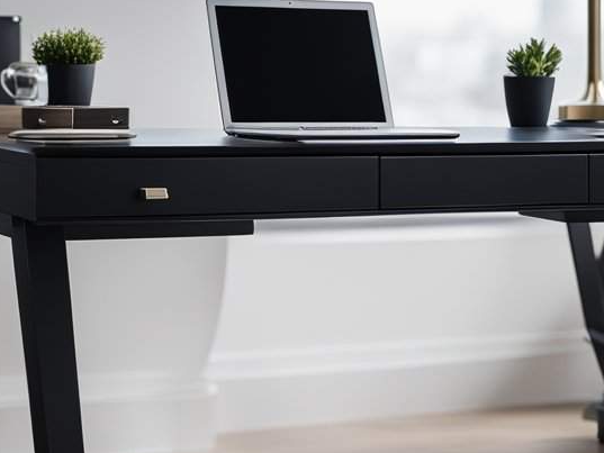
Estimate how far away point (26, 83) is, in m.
3.262
